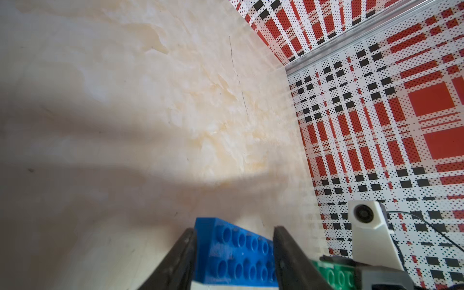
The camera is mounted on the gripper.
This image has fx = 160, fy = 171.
The in-plane displacement between the gripper axis and the light blue lego brick amounts to 0.1 cm to the right and 2.1 cm down.
